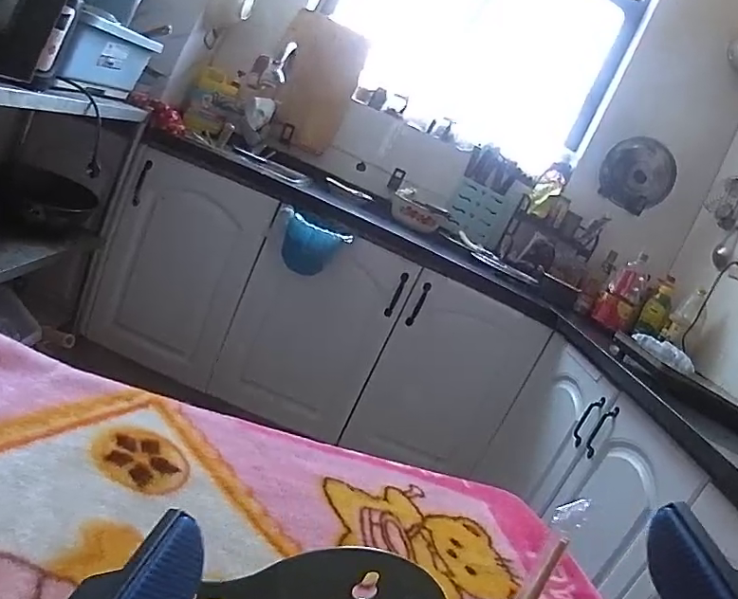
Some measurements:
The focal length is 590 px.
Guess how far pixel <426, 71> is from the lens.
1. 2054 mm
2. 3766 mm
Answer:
1
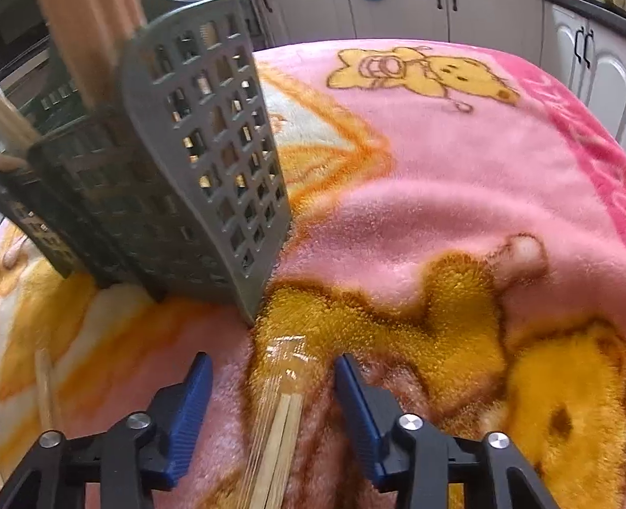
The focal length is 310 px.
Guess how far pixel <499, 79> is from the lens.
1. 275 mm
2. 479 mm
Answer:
1
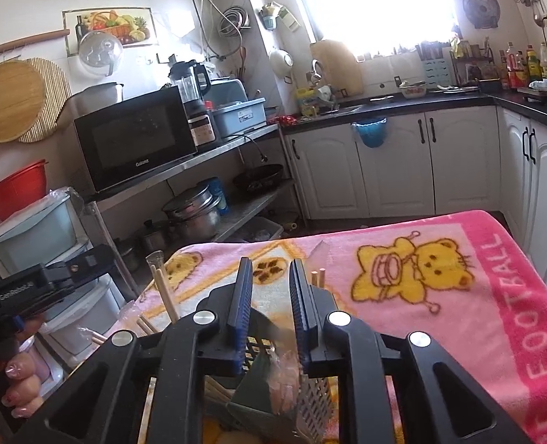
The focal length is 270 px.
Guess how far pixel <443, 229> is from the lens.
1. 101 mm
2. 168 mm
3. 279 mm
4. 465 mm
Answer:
4
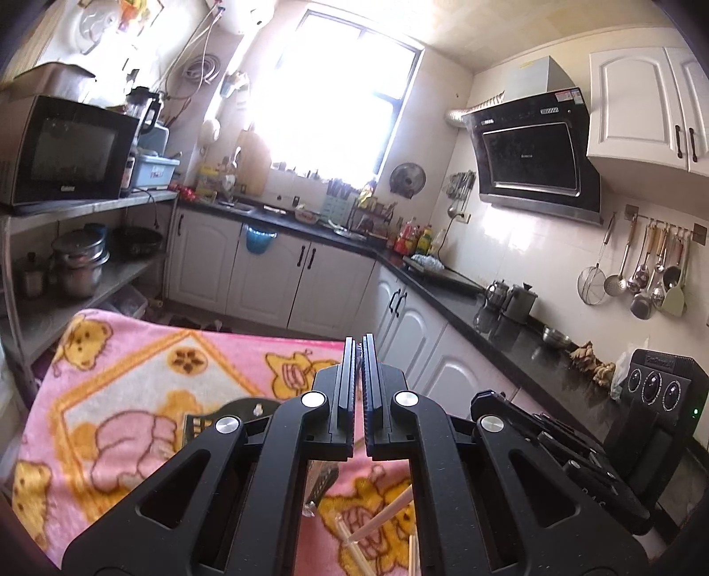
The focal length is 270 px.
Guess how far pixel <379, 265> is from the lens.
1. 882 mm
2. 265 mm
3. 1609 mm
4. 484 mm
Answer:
3
